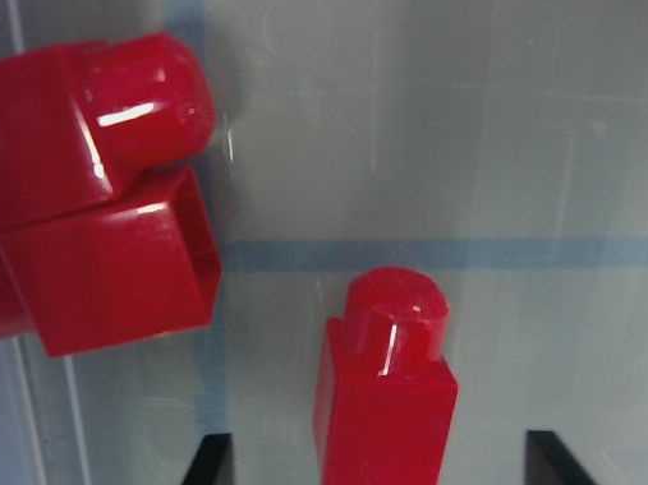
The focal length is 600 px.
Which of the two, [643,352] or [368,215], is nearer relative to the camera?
[368,215]

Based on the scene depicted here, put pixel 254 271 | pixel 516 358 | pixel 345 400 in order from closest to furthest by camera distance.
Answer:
1. pixel 345 400
2. pixel 254 271
3. pixel 516 358

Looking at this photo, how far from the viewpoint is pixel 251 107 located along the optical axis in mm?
168

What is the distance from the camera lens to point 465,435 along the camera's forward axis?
0.22 metres

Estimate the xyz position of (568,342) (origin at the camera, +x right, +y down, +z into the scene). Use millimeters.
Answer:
(86, 35, 209)

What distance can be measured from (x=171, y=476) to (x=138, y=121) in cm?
13.8

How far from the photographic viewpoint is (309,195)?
0.18m

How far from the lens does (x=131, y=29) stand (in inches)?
6.20

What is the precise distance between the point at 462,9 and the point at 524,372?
12.6cm

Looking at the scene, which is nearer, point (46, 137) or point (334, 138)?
point (46, 137)

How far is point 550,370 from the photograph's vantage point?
0.700 feet

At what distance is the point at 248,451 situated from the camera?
21.5cm

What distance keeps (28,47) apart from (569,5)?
14.6cm

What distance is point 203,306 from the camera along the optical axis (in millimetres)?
152

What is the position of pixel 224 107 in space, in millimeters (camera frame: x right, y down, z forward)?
(-28, -38, 167)

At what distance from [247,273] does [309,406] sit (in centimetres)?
5.6

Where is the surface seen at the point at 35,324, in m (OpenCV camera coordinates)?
(-0.071, 0.020, 0.148)

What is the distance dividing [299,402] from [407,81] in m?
0.11

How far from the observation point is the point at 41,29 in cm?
15.5

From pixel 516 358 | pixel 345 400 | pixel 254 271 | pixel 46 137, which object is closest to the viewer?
pixel 46 137

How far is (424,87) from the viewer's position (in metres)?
0.17

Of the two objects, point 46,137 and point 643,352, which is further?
point 643,352
